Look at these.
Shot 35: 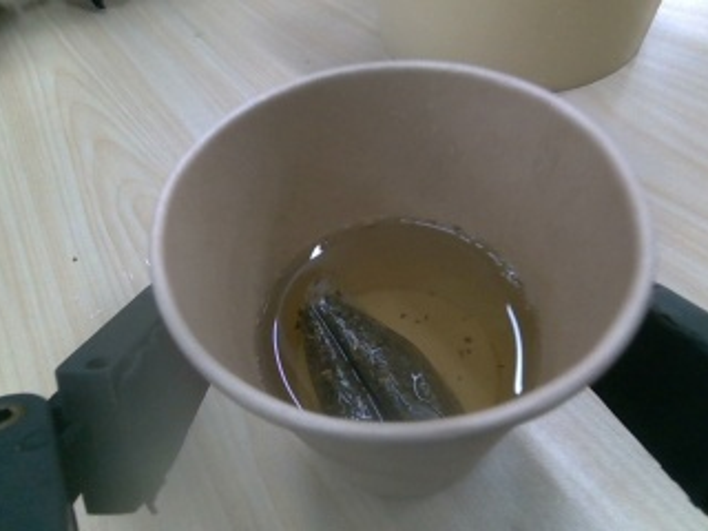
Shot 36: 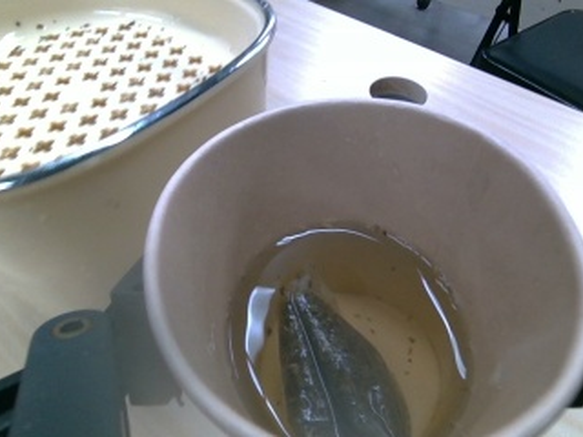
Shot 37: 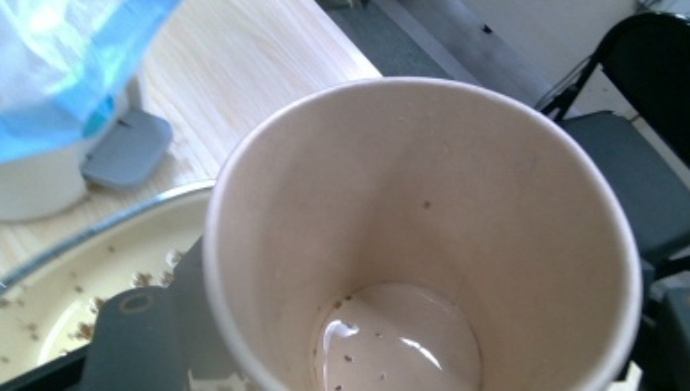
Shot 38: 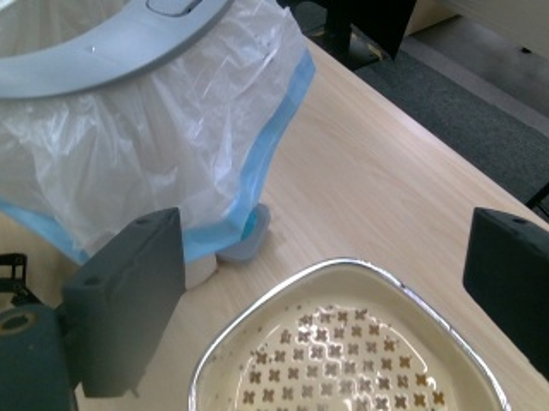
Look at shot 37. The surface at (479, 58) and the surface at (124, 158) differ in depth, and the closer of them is the surface at (124, 158).
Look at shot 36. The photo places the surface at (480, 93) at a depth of thirty-four centimetres.
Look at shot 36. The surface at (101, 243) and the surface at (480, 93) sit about thirty-three centimetres from each other.
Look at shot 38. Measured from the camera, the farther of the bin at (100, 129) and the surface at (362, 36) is the surface at (362, 36).
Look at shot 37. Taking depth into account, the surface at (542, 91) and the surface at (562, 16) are fifty-six centimetres apart.
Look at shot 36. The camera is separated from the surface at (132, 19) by twenty centimetres.
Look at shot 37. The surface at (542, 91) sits one hundred eighty-two centimetres from the camera.
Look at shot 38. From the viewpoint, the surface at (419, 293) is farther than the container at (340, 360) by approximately thirteen centimetres.
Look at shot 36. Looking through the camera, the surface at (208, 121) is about thirteen centimetres away.
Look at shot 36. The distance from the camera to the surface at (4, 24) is nineteen centimetres.
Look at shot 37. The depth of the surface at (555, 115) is ninety-eight centimetres.
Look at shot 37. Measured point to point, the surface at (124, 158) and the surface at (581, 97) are one hundred forty-five centimetres apart.
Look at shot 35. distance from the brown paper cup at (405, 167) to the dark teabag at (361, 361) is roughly four centimetres
